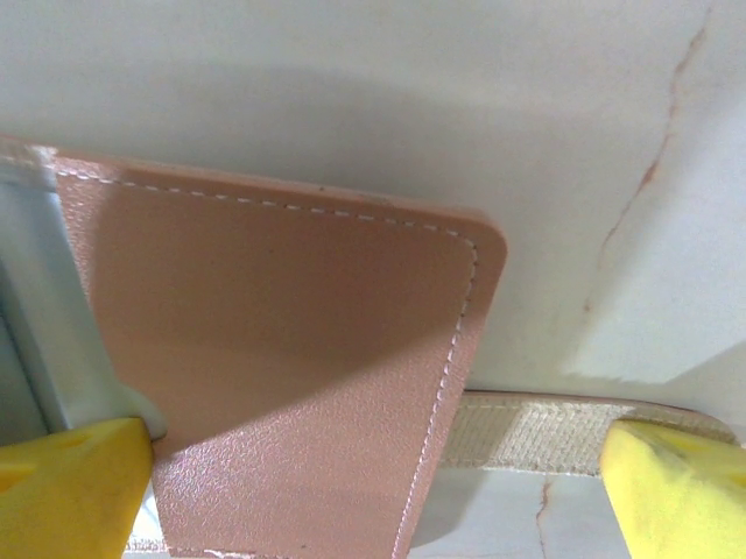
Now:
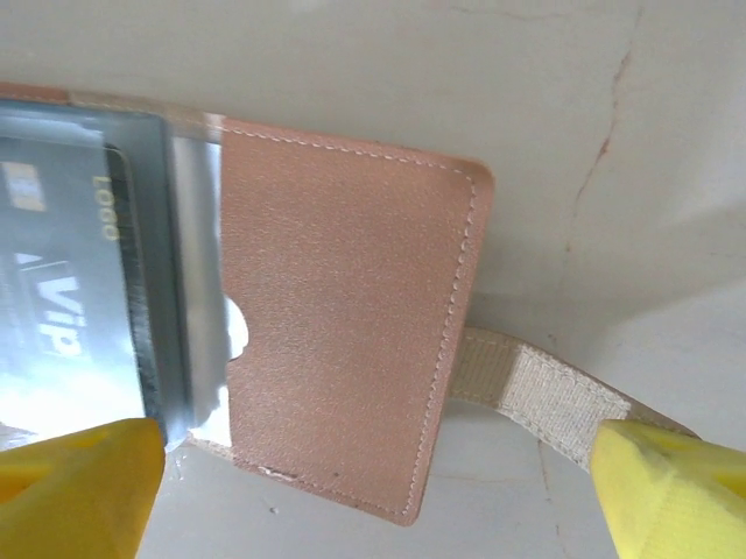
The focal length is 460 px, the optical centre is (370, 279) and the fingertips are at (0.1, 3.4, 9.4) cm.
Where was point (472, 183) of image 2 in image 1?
[474, 249]
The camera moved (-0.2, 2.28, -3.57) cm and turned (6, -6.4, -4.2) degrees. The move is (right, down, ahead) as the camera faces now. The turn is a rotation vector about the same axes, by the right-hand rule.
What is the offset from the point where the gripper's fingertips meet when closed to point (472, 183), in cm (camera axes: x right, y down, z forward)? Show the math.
In image 1: (474, 249)
Lens distortion: small
With the camera's turn undone = (474, 249) rotated by (-6, 6.4, 4.2) degrees = (530, 307)
Parallax in y = 307 − 183 = 124 px
Pixels from centre = 307 − 279 = 28 px
Depth = (focal length × move down − pixels from centre × move ahead) ÷ parallax = (460 × 2.28 − 28 × (-3.57)) ÷ 124 = (1048.8 − (-99.96)) ÷ 124 = 1148.76 ÷ 124 = 9.3 cm
Right of the camera = (x − centre x) × depth ÷ focal length = (472 − 370) × 9.3 ÷ 460 = 2.1 cm
Down from the camera = (y − centre y) × depth ÷ focal length = (183 − 279) × 9.3 ÷ 460 = -1.9 cm
Offset = (right, down, depth) − fingertips = (2.1, -1.9, 9.3) − (0.1, 3.4, 9.4) = (2.0, -5.3, -0.1) cm
Would the fingertips close on that exact spot? no
